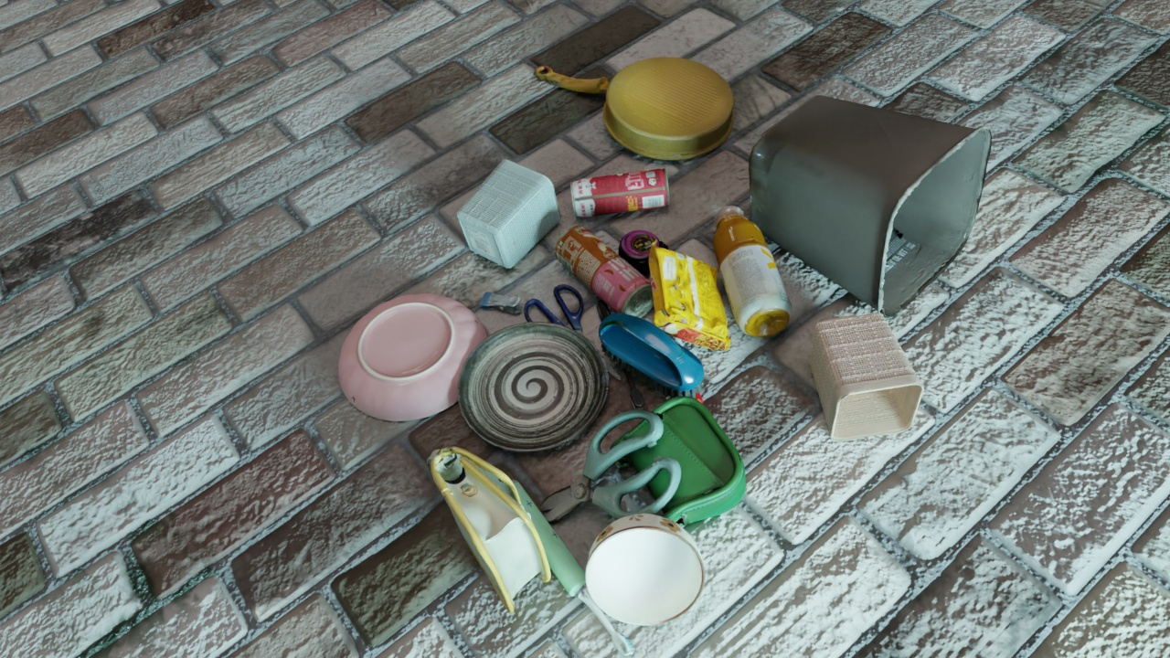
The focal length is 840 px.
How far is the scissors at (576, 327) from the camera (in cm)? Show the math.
Edges: (522, 311), (619, 375)
Physical span across the view ≈ 14.5 cm
Span in pixels = √((619 - 522)² + (375 - 311)²) = 116 px
Distance from the camera = focal length × physical span / span in pixels = 840 × 14.5 / 116 = 105.0 cm
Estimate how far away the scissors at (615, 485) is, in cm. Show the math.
Edges: (641, 409), (554, 521)
Physical span across the view ≈ 15.1 cm
Span in pixels = √((641 - 554)² + (521 - 409)²) = 142 px
Distance from the camera = focal length × physical span / span in pixels = 840 × 15.1 / 142 = 89.3 cm
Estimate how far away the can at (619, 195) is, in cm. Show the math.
Edges: (572, 200), (669, 187)
Physical span across the view ≈ 13.5 cm
Span in pixels = √((669 - 572)² + (200 - 187)²) = 98 px
Distance from the camera = focal length × physical span / span in pixels = 840 × 13.5 / 98 = 115.7 cm
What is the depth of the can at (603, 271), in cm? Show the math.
Edges: (562, 235), (648, 312)
Physical span across the view ≈ 14.8 cm
Span in pixels = √((648 - 562)² + (312 - 235)²) = 115 px
Distance from the camera = focal length × physical span / span in pixels = 840 × 14.8 / 115 = 108.1 cm
